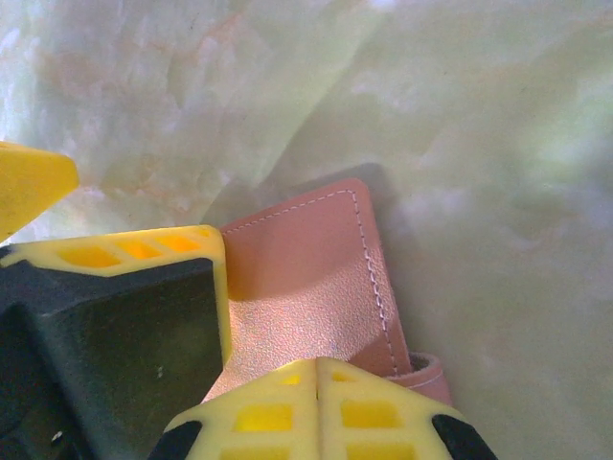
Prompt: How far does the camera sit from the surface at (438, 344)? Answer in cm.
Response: 9 centimetres

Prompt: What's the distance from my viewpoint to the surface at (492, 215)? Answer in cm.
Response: 9 centimetres

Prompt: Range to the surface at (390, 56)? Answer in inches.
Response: 4 inches

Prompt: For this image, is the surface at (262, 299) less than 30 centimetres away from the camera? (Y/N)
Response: Y

